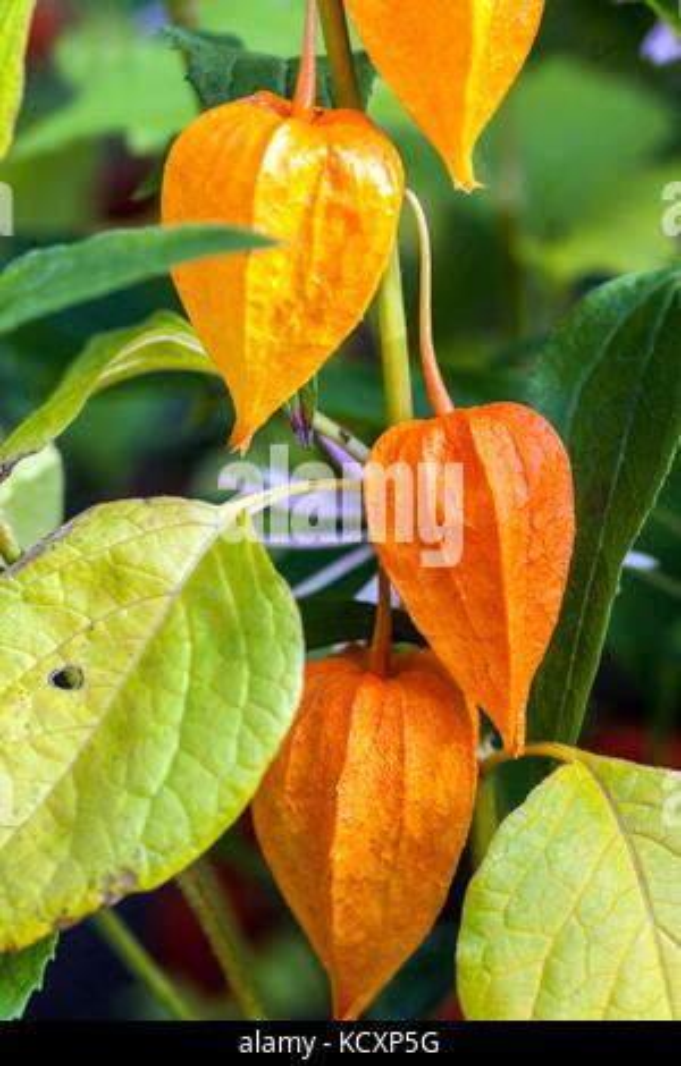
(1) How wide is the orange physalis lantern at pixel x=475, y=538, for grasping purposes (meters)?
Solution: 0.027
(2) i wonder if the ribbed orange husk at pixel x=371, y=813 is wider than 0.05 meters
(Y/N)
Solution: N.
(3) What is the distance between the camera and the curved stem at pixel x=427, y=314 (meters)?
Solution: 0.297
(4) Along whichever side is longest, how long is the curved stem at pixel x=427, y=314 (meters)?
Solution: 0.033
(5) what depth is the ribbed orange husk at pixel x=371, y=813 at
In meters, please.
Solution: 0.286
